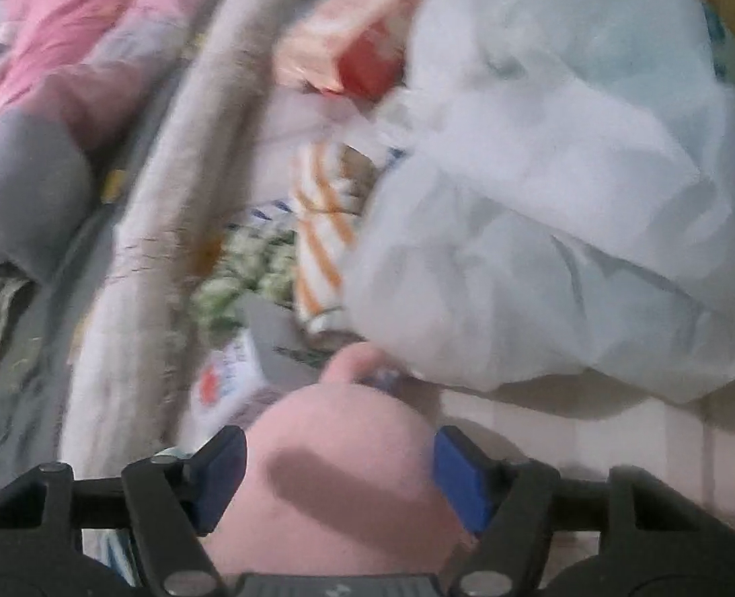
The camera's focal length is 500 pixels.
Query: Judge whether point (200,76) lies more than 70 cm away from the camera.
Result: no
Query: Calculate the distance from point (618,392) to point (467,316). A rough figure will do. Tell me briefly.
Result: The segment joining point (618,392) and point (467,316) has a length of 8 cm.
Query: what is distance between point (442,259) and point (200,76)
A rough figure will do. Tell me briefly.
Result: From point (442,259) to point (200,76) it is 39 cm.
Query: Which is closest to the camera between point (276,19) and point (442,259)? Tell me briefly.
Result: Between point (276,19) and point (442,259), the one closer to the camera is point (442,259).
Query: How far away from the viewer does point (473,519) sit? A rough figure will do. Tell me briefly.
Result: Point (473,519) appears at a camera distance of 10 cm.
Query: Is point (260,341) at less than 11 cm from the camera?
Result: no
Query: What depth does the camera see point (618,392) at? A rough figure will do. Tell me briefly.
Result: From the viewpoint of this photo, point (618,392) is 18 cm away.
